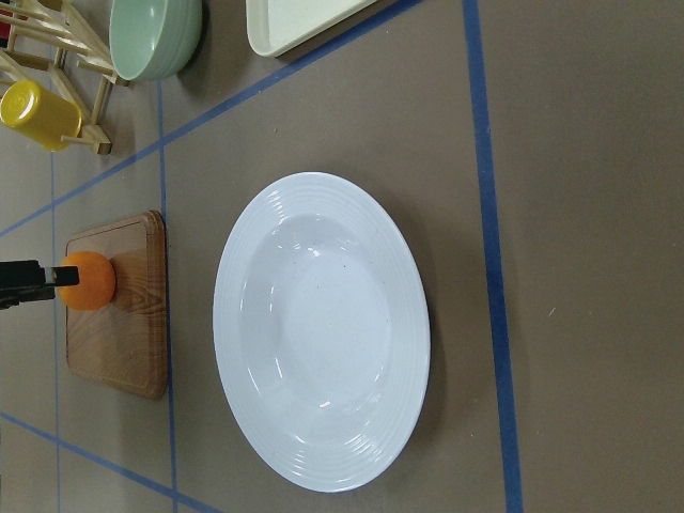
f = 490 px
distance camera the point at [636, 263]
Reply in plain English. Maybe 23.7 centimeters.
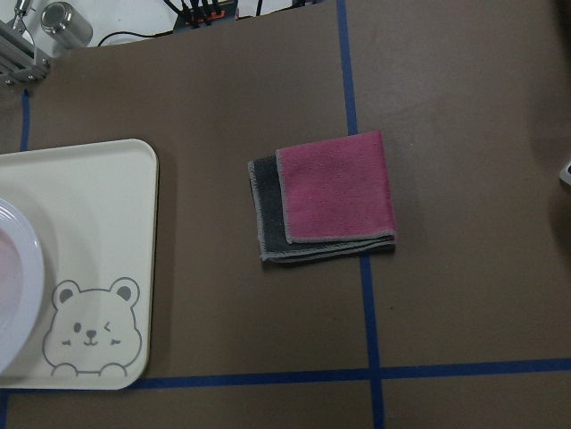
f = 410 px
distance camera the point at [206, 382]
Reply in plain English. Maybe 39.7 centimeters.
